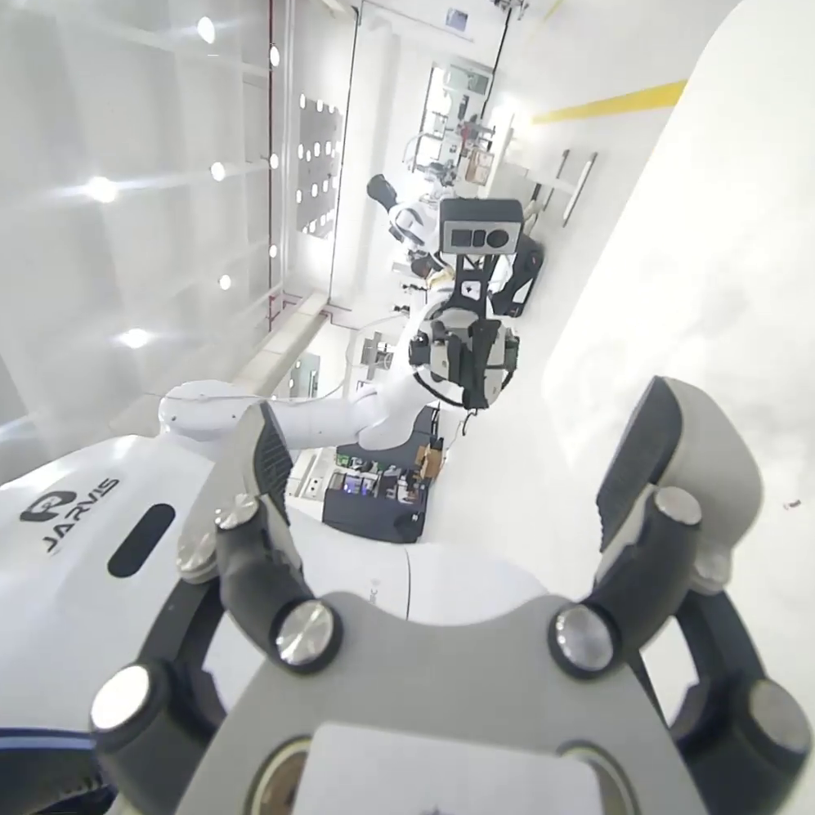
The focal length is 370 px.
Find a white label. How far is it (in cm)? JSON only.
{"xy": [368, 781], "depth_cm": 4.6}
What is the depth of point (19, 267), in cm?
336.2
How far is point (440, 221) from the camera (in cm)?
28.1
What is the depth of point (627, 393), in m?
0.46
